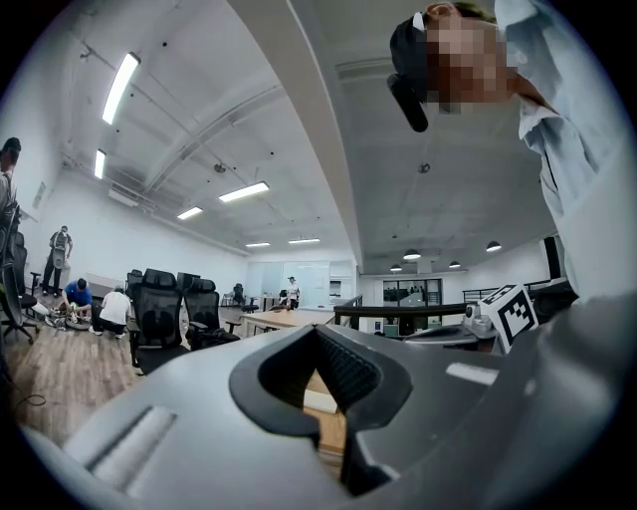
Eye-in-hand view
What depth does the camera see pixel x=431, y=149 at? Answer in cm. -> 213.2 centimetres from the camera.
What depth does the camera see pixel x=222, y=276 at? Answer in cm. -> 563.3 centimetres from the camera.
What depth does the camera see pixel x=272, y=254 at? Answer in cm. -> 646.2 centimetres from the camera.
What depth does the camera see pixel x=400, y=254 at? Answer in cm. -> 612.7 centimetres from the camera.
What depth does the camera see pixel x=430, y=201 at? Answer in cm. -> 354.8 centimetres from the camera.
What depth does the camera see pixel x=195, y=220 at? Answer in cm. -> 465.0 centimetres from the camera.
